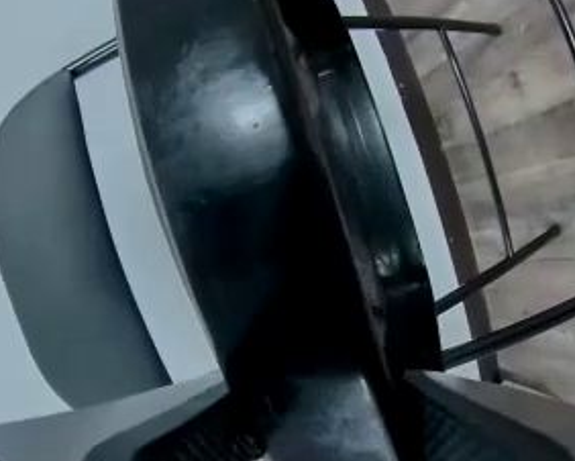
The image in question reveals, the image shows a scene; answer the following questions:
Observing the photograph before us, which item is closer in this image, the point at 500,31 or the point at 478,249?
the point at 500,31

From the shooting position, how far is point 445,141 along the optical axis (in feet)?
2.012

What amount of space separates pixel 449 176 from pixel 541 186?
22.1 cm

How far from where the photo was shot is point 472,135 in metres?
0.544

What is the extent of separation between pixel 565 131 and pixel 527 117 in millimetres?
75

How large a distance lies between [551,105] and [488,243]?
320mm

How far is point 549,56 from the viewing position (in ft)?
1.140

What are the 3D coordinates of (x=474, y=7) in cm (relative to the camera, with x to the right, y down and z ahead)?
(33.7, -41.4, 42.7)

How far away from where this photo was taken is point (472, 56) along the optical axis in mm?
476

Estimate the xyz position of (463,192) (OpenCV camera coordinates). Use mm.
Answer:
(389, -82, 612)

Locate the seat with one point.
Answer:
[229,105]

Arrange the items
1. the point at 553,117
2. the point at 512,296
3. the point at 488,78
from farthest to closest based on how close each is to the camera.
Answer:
the point at 512,296, the point at 488,78, the point at 553,117

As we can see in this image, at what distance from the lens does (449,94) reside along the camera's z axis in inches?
21.96

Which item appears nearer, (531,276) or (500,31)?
(500,31)

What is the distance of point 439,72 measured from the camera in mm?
559

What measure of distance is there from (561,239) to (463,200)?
23.0 cm

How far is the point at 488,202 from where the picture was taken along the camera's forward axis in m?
0.559

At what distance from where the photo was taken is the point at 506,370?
72.4cm
